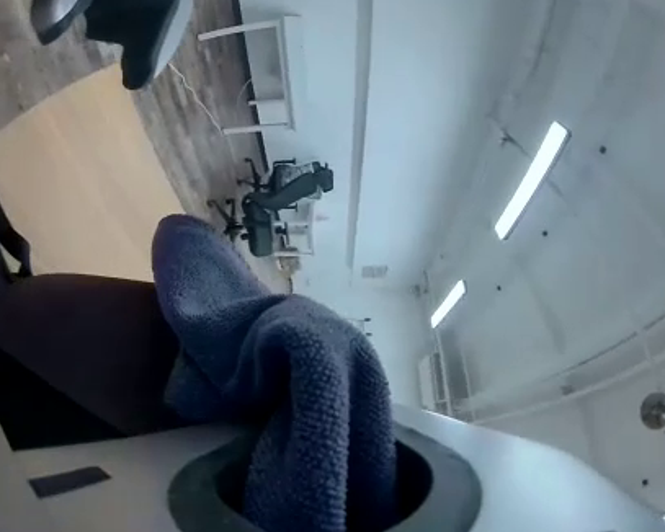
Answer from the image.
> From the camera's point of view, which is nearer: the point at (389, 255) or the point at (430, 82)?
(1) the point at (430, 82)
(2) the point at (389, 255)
(1)
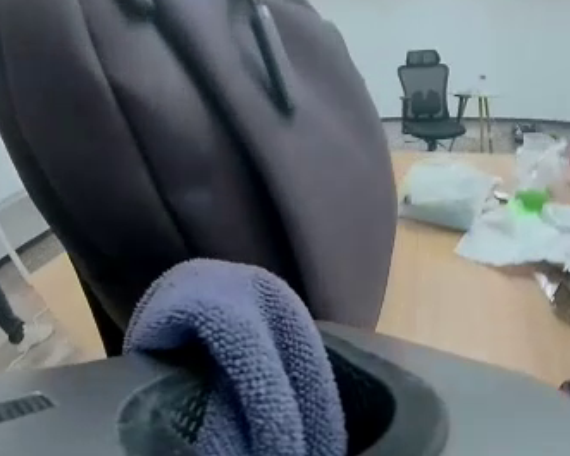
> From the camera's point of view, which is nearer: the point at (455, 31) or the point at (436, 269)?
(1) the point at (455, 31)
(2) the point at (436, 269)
(2)
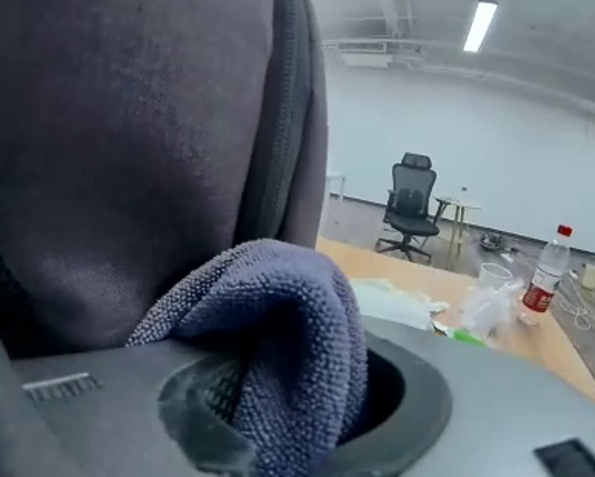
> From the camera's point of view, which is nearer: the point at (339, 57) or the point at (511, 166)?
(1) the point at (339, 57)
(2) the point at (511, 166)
(2)
